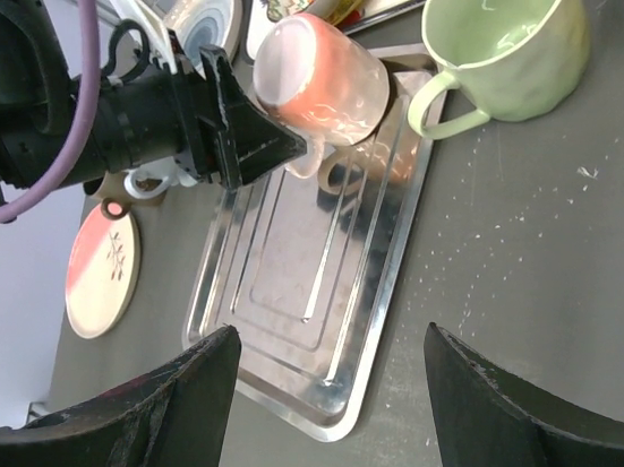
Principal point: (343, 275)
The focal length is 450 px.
Q: Give me the position of the handle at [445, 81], taking the gripper's closed fingertip point as the reference, in meters along the camera axes (x forward, y right, z up).
A: (0.130, 0.069, 0.142)
